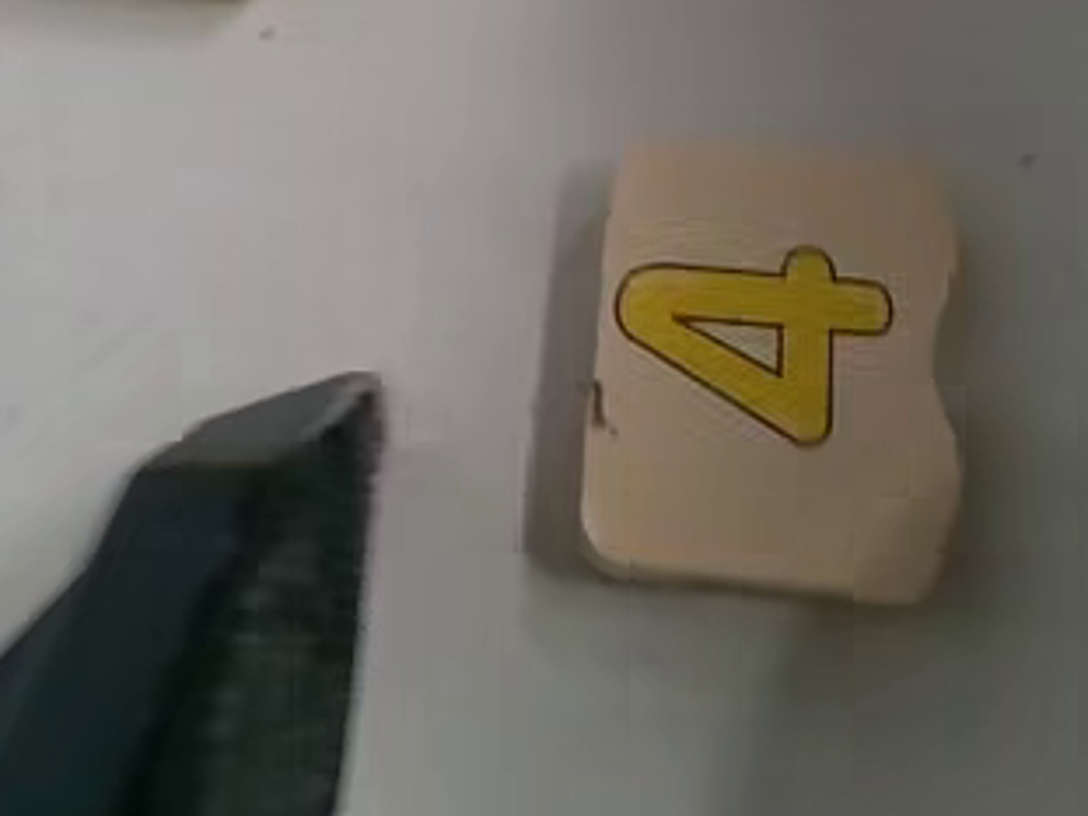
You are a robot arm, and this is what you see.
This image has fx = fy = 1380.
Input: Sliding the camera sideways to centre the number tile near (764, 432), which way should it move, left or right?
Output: Right.
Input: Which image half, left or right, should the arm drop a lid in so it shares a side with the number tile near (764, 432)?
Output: Right.
